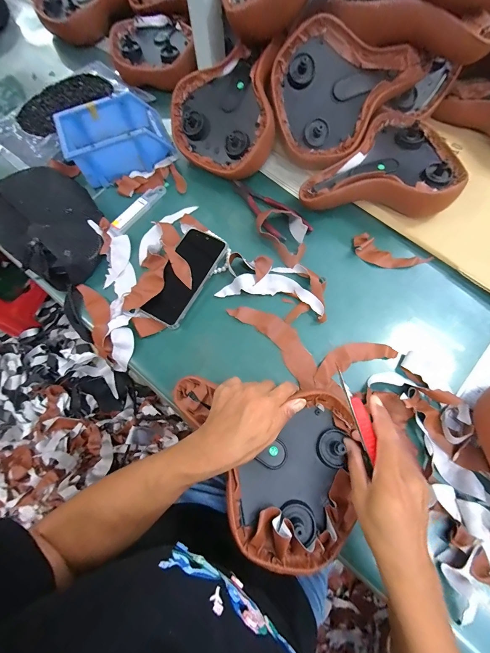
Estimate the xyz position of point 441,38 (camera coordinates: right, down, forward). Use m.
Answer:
(0.288, -0.421, 0.410)

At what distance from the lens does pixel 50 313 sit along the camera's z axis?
1.294 metres

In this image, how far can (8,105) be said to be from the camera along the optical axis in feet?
2.164

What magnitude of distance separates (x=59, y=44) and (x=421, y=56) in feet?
2.937

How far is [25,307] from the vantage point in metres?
1.137

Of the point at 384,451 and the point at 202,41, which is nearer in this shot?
the point at 384,451

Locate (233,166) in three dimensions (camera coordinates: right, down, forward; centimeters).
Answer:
(-1.9, -27.7, 48.5)

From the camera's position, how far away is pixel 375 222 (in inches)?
18.62

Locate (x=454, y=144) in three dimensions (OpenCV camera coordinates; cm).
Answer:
(39.6, -34.5, 53.1)

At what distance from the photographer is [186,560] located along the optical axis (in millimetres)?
221

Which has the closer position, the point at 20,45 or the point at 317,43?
the point at 317,43

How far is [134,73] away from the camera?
1.988 feet

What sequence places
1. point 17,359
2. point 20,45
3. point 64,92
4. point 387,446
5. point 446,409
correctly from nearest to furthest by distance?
1. point 387,446
2. point 446,409
3. point 64,92
4. point 20,45
5. point 17,359

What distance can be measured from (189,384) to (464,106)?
26.51 inches

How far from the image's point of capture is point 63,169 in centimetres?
54.9

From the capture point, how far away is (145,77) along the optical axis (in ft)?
1.993

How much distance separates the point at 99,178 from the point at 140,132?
0.116 m

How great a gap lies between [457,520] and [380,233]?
0.405 meters

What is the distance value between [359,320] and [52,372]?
1000mm

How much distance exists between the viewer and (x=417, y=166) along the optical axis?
1.514 ft

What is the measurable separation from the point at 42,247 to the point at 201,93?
374 mm

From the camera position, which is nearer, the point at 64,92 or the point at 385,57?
the point at 385,57

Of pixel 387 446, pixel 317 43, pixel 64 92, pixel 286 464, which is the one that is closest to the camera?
pixel 387 446
